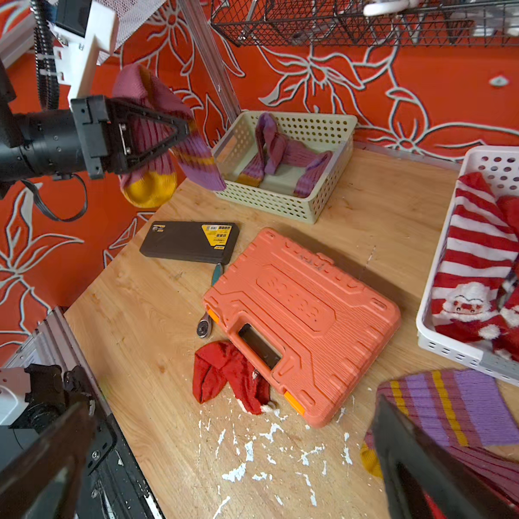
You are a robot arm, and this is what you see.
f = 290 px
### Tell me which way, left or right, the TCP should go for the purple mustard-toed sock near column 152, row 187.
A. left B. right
A

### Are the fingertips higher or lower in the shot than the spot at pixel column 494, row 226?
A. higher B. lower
B

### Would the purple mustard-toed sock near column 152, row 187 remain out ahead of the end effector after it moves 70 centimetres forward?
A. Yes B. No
B

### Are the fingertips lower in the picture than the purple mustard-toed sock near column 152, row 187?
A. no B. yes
B

